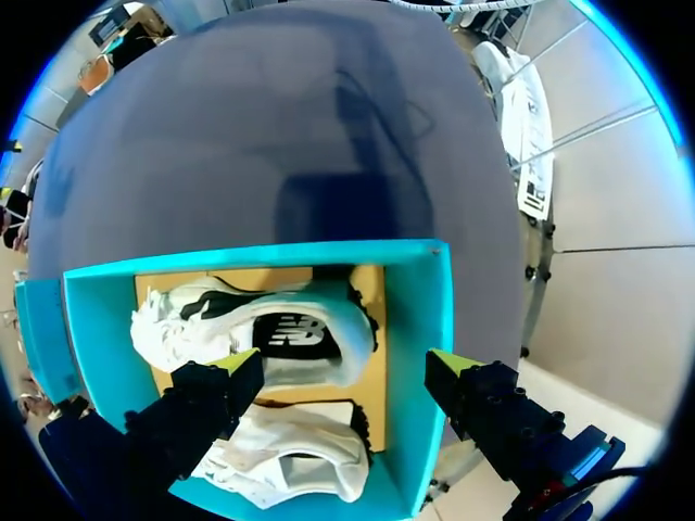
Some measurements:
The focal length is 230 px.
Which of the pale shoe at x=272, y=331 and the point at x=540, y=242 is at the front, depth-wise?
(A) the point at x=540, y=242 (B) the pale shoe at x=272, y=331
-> (B) the pale shoe at x=272, y=331
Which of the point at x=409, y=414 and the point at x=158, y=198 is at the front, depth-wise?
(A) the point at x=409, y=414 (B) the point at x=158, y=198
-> (A) the point at x=409, y=414
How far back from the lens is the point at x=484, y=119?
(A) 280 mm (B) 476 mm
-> (A) 280 mm
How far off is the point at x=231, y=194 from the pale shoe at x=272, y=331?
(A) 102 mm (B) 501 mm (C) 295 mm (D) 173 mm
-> (D) 173 mm
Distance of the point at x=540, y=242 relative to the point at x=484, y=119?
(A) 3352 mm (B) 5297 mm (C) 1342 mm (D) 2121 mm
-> (C) 1342 mm
